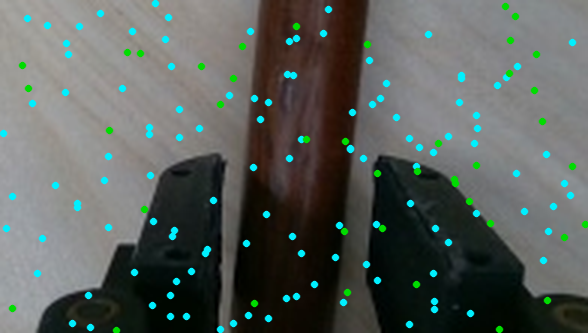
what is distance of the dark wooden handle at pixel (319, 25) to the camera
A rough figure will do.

9cm.

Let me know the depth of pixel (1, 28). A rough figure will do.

12cm.

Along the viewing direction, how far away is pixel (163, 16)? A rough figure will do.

12cm.

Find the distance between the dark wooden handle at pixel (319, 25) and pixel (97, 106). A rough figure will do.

5cm.

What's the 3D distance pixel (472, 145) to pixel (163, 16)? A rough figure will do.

6cm.

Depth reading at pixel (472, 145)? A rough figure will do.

12cm.

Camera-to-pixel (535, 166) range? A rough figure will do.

12cm.

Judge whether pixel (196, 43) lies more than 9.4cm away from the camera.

Yep.

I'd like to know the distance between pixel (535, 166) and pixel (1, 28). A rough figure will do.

10cm.

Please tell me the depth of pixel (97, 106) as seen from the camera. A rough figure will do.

12cm.

